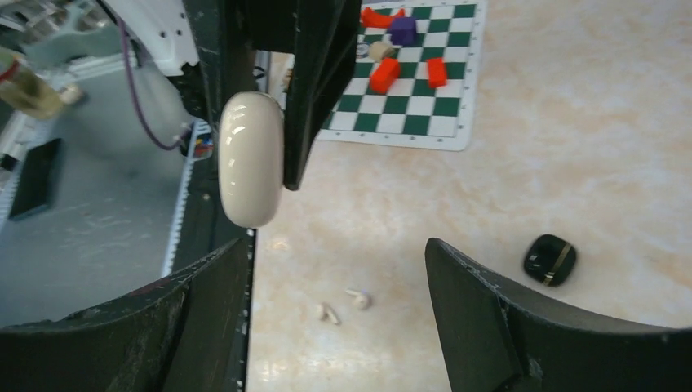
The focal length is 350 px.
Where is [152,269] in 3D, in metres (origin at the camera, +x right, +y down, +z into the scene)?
(-0.267, 0.097, 0.482)

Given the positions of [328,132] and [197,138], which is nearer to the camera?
[328,132]

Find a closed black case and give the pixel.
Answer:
(549, 260)

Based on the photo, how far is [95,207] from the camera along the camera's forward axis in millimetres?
570

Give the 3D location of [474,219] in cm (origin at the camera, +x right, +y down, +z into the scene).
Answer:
(15.3, 2.5, 42.0)

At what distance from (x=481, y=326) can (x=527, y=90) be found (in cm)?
49.9

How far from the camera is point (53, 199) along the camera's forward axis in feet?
1.975

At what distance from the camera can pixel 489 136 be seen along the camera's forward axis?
0.472 m

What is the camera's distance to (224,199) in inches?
5.27

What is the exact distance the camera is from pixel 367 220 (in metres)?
0.452

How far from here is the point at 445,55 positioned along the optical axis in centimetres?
56.6

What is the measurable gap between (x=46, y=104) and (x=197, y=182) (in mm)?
456

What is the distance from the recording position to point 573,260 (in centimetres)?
35.3

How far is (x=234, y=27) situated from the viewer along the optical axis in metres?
0.145

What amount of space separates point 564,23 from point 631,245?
1.213 feet

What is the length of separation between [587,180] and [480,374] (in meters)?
0.411

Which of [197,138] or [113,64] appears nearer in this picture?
[197,138]

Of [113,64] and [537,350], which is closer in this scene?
[537,350]
